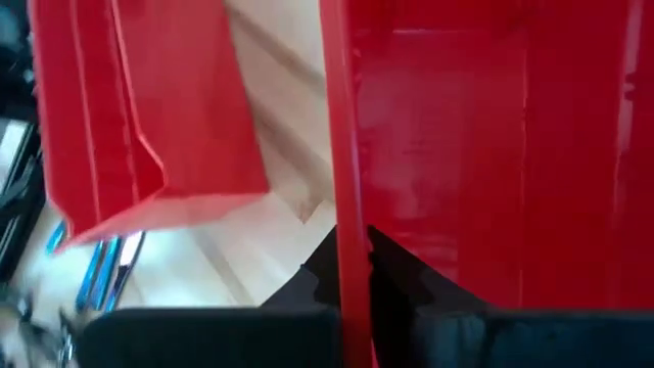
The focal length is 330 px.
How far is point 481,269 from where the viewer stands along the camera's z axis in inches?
6.44

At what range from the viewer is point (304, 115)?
234 mm

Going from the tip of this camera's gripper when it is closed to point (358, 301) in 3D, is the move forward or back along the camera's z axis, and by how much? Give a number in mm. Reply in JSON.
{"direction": "back", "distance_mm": 47}

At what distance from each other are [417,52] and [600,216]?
0.111m

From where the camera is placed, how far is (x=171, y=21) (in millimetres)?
205

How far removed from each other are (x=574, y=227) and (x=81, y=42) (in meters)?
0.326

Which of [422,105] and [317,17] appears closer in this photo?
[422,105]

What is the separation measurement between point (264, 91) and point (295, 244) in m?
0.118

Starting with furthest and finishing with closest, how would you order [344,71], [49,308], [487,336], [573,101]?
[49,308] > [573,101] > [344,71] > [487,336]

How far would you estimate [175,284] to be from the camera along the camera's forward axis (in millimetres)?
295

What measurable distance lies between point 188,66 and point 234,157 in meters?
0.063

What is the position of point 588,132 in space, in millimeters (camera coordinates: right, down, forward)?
(117, -22, 147)

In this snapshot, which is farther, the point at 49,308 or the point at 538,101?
the point at 49,308

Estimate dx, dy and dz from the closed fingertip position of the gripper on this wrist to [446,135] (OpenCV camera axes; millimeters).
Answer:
(50, -42, 57)

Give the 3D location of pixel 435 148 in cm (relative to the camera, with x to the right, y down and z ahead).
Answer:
(5.5, -1.7, 16.7)

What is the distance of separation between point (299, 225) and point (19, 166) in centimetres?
42.6

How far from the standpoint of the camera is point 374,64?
16.9 centimetres

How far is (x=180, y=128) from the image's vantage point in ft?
0.604

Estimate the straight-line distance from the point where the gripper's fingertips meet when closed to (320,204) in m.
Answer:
0.115

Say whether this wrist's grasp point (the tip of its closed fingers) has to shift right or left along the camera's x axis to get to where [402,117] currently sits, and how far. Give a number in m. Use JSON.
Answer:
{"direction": "right", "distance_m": 0.028}

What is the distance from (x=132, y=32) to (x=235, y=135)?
8.3 cm

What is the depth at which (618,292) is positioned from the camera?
13.8 cm

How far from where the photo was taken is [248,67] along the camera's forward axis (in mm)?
263

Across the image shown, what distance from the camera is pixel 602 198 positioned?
143 mm

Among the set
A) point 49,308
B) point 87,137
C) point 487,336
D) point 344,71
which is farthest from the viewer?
point 49,308

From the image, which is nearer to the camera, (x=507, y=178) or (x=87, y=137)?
(x=507, y=178)

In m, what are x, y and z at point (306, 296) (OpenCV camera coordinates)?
(-0.004, 0.021, 0.061)
